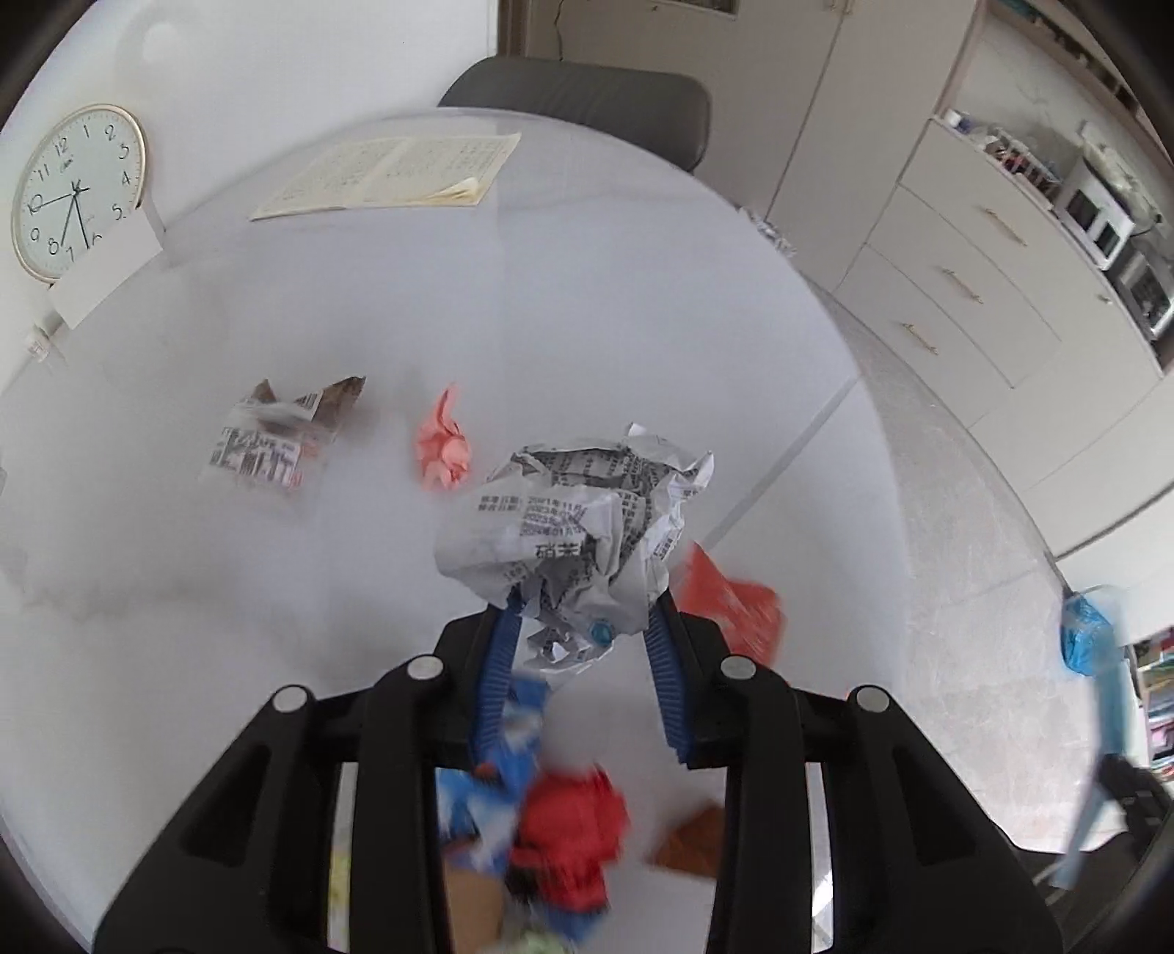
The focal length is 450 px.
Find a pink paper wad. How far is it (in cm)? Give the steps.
Location: (443, 450)
Opposite edges: (433, 408), (451, 489)
Size in the image = √((451 - 433)² + (489 - 408)²) = 83 px
Real size ≈ 4.6 cm
Depth = focal length × real size / size in the image = 450 × 4.6 / 83 = 24.9 cm
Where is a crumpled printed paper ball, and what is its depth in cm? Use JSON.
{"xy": [580, 529], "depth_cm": 9.1}
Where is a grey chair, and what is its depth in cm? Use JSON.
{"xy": [588, 103], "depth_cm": 53.7}
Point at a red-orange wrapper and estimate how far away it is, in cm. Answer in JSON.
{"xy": [726, 599], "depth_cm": 20.7}
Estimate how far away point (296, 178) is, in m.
0.414
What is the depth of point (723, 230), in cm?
40.2
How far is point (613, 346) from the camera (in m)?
0.307
